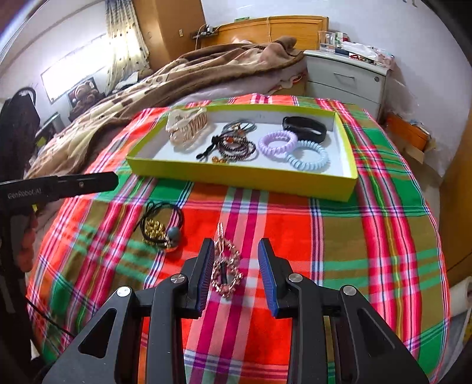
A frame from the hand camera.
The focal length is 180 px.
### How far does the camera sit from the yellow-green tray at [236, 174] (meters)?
I'd estimate 0.173 m.

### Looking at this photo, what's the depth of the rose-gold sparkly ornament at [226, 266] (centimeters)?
14.0 cm or so.

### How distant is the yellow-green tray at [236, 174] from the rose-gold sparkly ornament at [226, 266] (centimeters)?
roughly 8.5 cm

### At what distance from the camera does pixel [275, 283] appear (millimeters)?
That's 75 mm.

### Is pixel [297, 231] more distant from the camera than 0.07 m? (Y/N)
Y

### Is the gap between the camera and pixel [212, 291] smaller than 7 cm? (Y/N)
N

